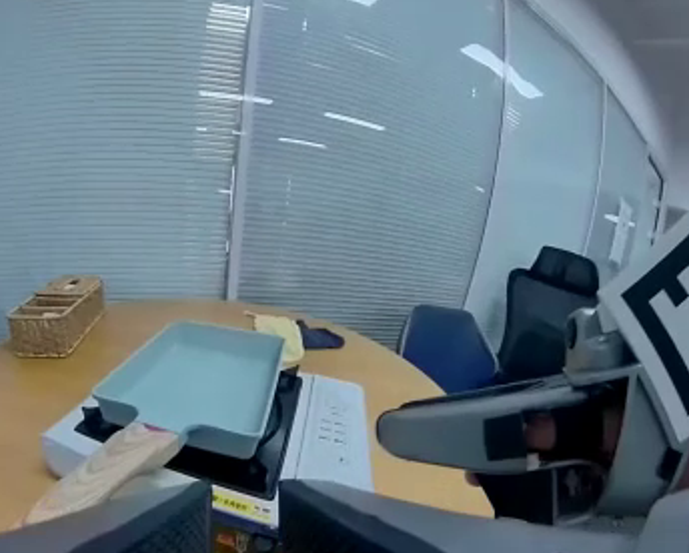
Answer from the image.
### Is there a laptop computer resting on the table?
No, there is not.

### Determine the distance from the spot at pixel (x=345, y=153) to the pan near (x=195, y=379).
932 millimetres

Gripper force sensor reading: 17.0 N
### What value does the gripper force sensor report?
The gripper force sensor reports 17.0 N.

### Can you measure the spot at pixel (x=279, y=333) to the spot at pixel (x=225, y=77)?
770 millimetres

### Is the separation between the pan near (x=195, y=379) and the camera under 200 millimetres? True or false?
false

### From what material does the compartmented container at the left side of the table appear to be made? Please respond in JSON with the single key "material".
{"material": "wicker"}

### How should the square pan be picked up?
Grip its handle firmly and keep it level.

